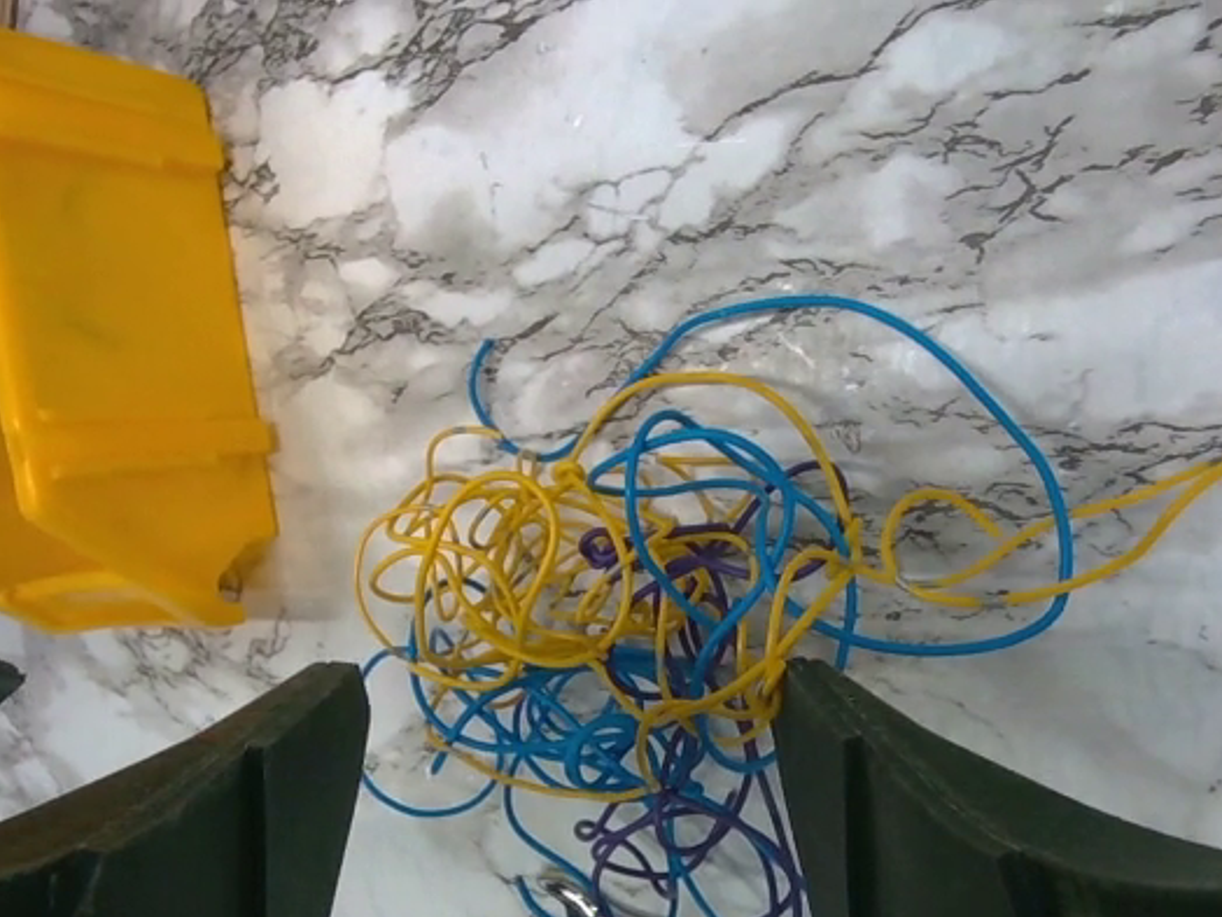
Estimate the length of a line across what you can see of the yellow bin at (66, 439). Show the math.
True size ~ 18.8 cm
Edges: (62, 45), (62, 628)
Size in pixels = 628 - 45 = 583 px
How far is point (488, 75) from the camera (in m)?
0.226
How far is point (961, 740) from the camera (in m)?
0.184
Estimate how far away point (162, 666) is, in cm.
35.5
